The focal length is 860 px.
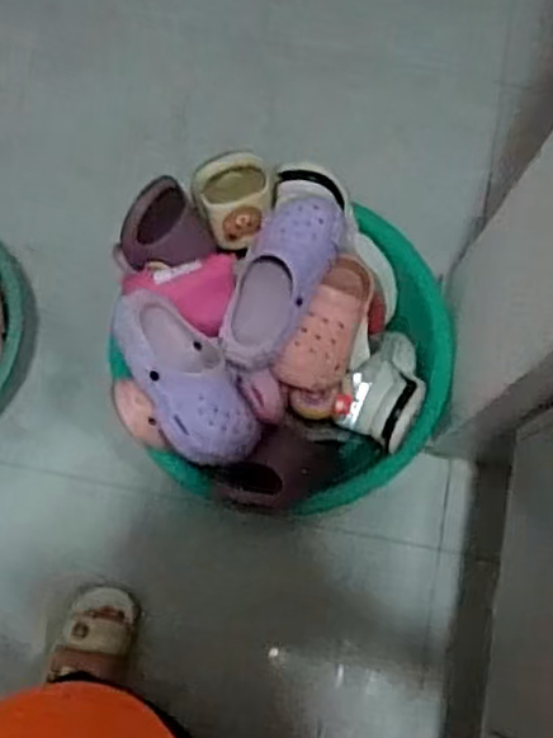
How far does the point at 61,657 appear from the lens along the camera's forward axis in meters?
1.251

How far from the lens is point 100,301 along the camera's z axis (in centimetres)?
149.4

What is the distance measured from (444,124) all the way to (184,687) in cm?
106.8

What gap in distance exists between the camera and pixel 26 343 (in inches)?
56.69

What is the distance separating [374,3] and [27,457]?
106.7cm

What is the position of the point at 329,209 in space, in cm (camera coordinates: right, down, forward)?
(6.7, -20.4, 110.2)

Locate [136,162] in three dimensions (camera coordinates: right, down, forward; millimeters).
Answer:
(-251, -370, 1545)

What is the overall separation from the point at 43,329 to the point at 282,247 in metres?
0.575

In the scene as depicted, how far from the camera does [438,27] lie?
161.8cm

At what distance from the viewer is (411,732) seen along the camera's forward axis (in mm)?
1234

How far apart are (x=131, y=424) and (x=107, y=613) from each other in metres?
0.353

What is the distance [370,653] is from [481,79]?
1016 mm

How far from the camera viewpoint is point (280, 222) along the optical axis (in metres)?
1.131

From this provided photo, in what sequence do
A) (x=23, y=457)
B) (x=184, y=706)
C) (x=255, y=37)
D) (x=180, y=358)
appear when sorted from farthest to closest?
(x=255, y=37) > (x=23, y=457) > (x=184, y=706) > (x=180, y=358)

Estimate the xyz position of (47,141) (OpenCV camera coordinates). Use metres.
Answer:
(-0.437, -0.435, 1.644)

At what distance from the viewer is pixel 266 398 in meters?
1.133

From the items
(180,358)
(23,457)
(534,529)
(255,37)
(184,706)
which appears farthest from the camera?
(255,37)

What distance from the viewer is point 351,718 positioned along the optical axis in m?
1.271

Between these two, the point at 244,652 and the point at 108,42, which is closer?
the point at 244,652

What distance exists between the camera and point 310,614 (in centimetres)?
133.3

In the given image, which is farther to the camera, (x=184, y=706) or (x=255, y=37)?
(x=255, y=37)

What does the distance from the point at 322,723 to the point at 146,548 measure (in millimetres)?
369
